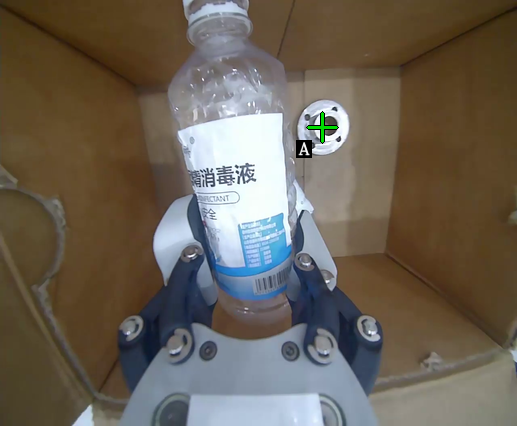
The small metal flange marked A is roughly 59 mm across.
